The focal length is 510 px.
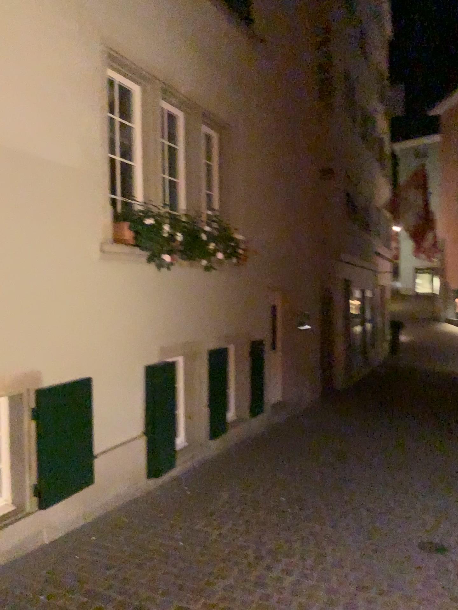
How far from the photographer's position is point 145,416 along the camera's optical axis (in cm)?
451

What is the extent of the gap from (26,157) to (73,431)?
1.94 meters

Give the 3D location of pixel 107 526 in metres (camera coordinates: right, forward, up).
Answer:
(-0.90, 3.80, -1.71)

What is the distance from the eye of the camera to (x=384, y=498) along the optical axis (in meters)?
4.45

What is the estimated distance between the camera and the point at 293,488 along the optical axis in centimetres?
465

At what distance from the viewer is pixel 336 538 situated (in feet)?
12.1

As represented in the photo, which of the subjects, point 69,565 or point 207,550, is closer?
point 69,565

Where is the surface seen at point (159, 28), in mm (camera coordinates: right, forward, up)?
(-666, 4973, 2638)

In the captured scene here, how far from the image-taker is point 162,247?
444 cm

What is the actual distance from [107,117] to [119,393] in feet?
7.49

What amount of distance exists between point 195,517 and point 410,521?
5.53 feet

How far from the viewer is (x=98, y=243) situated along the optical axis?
401 centimetres

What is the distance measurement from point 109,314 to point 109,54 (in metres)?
2.12

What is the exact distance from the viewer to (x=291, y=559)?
335 centimetres

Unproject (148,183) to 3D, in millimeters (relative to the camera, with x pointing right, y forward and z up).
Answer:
(-770, 4895, 1106)

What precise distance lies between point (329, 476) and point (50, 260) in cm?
330

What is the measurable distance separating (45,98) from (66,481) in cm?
270

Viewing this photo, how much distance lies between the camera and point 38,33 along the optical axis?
3434mm

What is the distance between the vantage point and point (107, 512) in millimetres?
4051
